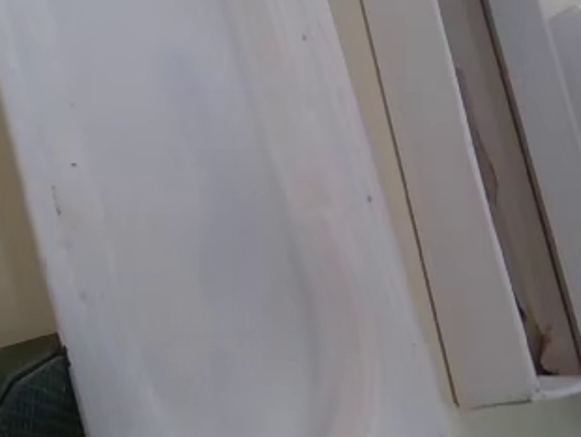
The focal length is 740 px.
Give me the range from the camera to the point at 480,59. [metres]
~0.298 metres
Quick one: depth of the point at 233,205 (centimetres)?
~14.0 centimetres
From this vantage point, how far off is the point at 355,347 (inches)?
~5.8 inches
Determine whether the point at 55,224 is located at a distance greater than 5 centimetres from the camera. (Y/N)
Y
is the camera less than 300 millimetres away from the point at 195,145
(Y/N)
Y
